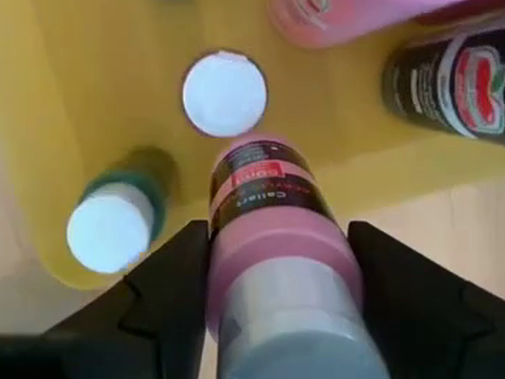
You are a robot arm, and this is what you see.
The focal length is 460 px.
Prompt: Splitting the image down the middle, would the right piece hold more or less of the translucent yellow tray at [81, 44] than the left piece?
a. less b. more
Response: a.

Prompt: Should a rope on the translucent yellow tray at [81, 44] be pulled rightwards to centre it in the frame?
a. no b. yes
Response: b.

